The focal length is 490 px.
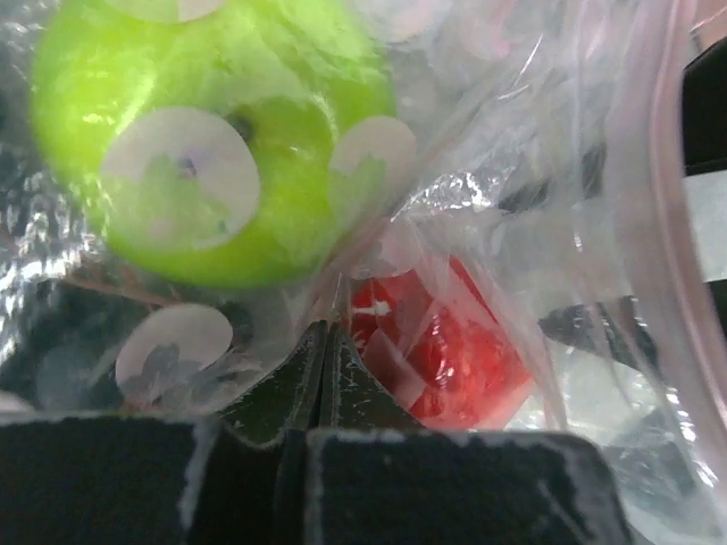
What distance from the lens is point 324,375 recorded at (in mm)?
100

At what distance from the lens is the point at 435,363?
141 millimetres

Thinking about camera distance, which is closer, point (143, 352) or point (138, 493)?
point (138, 493)

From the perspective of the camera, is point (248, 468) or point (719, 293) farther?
point (719, 293)

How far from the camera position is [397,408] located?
0.084 meters

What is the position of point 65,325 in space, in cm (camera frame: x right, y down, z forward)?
(-7.2, 1.3, 11.6)

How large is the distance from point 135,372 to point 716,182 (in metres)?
0.269

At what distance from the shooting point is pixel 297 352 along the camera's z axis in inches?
4.42

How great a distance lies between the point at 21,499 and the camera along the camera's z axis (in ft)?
0.098

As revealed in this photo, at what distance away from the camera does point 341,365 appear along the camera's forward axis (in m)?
0.106

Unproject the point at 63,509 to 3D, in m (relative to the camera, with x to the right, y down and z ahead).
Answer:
(-0.019, 0.015, 0.030)

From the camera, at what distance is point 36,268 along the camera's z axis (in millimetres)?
113

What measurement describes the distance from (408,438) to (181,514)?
15 mm

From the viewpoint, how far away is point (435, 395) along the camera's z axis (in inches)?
5.58
